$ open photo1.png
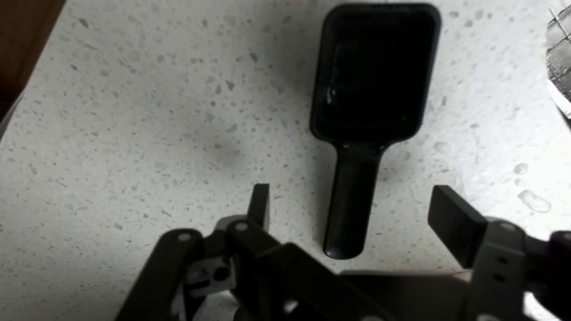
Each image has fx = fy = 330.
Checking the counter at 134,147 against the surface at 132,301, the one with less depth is the surface at 132,301.
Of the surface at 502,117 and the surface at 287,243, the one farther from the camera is the surface at 502,117.
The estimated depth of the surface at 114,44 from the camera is 13.8 cm.
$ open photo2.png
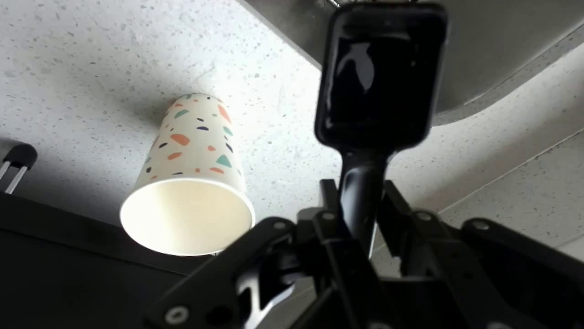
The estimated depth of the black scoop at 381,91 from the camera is 13.0 cm.
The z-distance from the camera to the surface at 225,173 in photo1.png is 17.3 cm.
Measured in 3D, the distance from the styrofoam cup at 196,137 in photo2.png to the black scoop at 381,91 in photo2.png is 14.6 cm.
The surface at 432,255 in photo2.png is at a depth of 9.7 cm.
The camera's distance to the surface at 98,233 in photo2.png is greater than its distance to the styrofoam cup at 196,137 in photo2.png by 5.5 cm.
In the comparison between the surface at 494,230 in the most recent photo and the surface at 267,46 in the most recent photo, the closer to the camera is the surface at 494,230 in the most recent photo.
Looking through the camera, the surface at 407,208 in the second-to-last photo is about 18.3 cm away.
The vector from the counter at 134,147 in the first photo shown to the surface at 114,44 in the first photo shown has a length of 5.1 cm.
